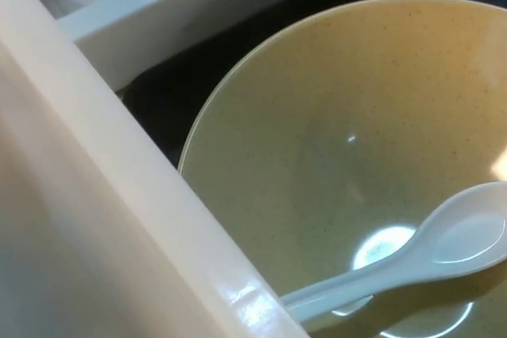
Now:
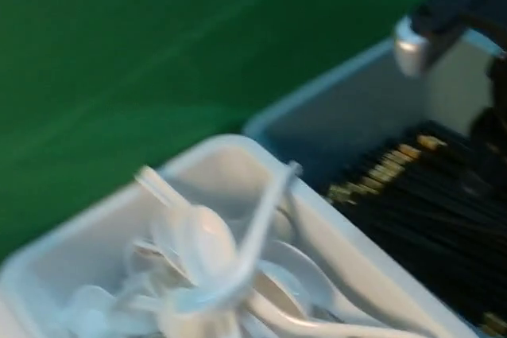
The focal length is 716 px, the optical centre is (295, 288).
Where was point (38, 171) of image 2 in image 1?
out of view
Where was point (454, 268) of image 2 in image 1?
out of view
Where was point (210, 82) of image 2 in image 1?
out of view
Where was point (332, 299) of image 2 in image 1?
out of view
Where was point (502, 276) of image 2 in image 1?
out of view
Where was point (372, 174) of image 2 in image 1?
out of view
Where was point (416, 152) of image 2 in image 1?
out of view
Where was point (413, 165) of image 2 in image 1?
out of view
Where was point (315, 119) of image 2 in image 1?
out of view
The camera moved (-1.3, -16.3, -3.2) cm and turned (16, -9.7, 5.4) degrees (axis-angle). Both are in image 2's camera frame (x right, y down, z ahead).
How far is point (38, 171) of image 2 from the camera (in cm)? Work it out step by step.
Match in image 1: out of view, so can't triangulate
Estimated depth ≈ 52.3 cm
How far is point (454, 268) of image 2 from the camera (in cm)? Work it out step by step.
Match in image 1: out of view, so can't triangulate
Estimated depth ≈ 58.9 cm
